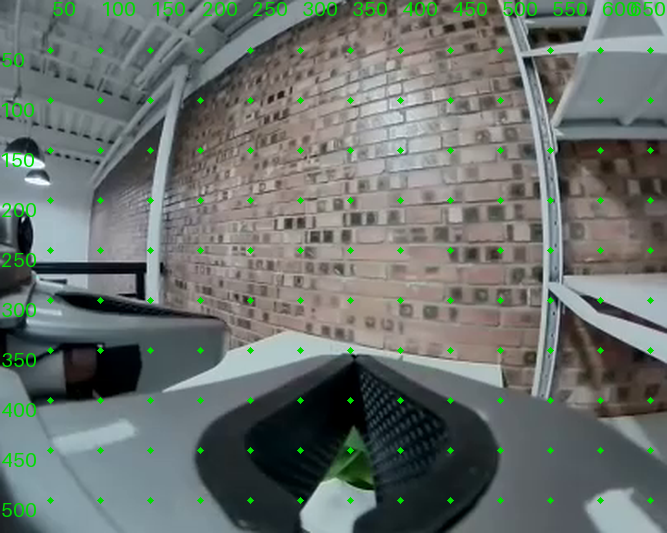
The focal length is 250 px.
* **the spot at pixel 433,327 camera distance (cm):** 73.5
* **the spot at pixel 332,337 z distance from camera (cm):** 94.5
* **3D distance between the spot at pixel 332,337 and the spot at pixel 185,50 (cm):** 239.0
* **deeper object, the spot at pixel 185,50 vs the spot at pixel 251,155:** spot at pixel 185,50
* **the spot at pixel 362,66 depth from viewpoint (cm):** 80.9
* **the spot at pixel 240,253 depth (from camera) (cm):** 122.8
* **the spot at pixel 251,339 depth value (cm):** 120.9
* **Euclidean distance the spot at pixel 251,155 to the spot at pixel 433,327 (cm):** 113.2
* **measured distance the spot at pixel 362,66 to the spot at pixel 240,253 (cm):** 102.6
